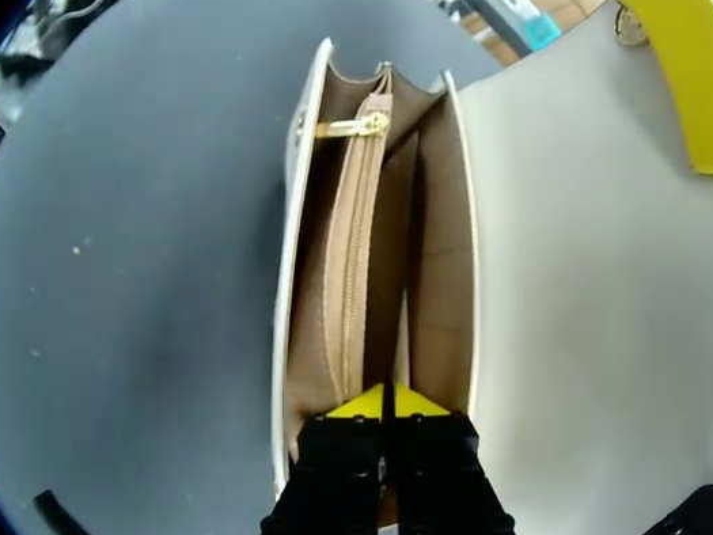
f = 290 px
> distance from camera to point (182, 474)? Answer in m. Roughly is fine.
0.13 m
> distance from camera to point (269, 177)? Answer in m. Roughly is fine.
0.19 m
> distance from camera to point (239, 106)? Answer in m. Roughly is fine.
0.19 m
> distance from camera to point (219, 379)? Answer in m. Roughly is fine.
0.16 m
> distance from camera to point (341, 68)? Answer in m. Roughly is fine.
0.24 m
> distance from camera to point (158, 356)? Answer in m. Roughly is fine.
0.14 m
